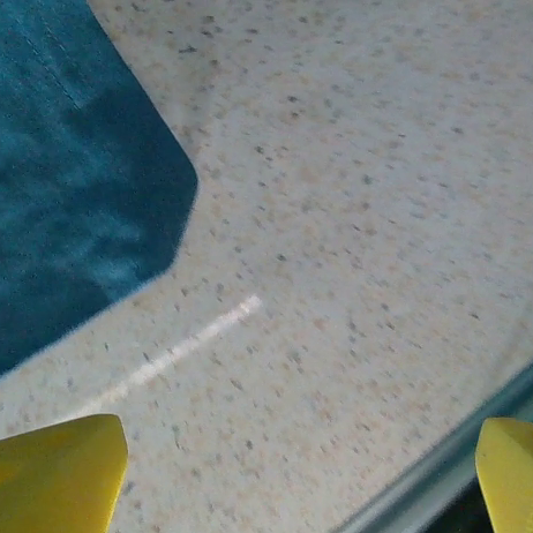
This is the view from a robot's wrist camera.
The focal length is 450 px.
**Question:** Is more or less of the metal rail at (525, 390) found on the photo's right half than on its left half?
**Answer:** More.

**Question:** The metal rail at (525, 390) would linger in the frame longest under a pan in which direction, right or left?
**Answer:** Right.

